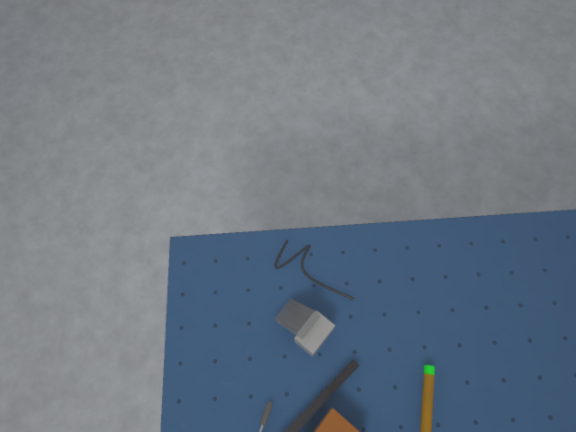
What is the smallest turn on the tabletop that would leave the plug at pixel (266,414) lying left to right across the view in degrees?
71°
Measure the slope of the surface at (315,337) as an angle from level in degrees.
0°
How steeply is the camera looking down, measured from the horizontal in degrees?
67°
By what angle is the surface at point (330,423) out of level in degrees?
0°
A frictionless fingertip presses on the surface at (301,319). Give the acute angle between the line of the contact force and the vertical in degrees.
49°
